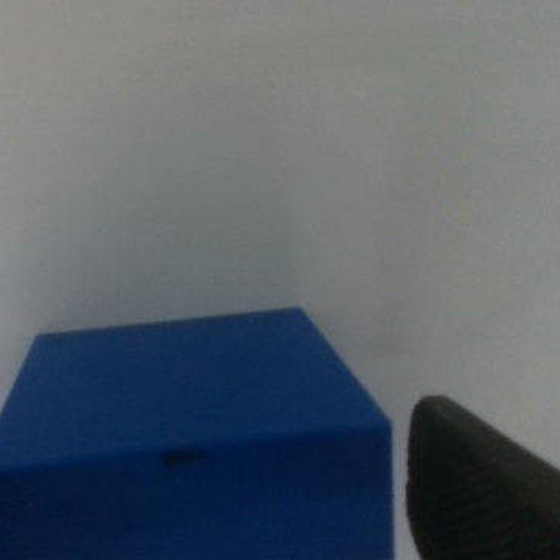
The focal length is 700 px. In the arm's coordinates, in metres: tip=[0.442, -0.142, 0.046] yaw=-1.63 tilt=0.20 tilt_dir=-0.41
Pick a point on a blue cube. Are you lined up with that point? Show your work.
Blue cube: pixel (185, 428)
Spot straight below the gripper: (214, 452)
Offset right in the picture ≈ -0.005 m
Offset up in the picture ≈ 0.014 m
Picture right, in the arm's axes = (cos(yaw), sin(yaw)) = (cos(-1.63), sin(-1.63)) = (-0.059, -0.998)
Picture up, in the arm's axes = (-sin(yaw), cos(yaw)) = (0.998, -0.059)
Move = offset right · picture right + offset up · picture up = -0.005 · (-0.059, -0.998) + 0.014 · (0.998, -0.059) = (0.014, 0.004) m
New position = tip + move = (0.442, -0.142) + (0.014, 0.004) = (0.456, -0.138) m
Length of the move = √(0.014² + 0.004²) = 0.015 m
Lined up (within 0.02 m)? 0.015 < 0.02, so yes
